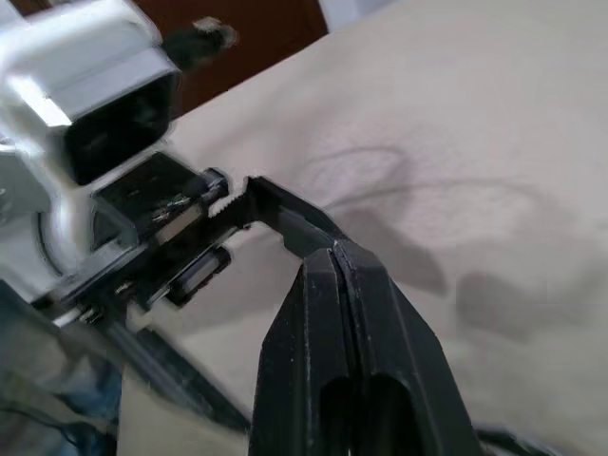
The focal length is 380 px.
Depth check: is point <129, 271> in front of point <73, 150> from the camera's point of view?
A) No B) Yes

A

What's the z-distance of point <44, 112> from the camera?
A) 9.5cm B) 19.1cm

A

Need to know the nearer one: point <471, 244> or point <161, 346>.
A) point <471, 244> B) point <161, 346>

B

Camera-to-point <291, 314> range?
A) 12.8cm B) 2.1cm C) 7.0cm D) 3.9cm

C

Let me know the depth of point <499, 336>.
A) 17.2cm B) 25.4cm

A

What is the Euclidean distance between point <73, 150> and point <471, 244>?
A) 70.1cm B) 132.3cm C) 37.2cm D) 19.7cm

D

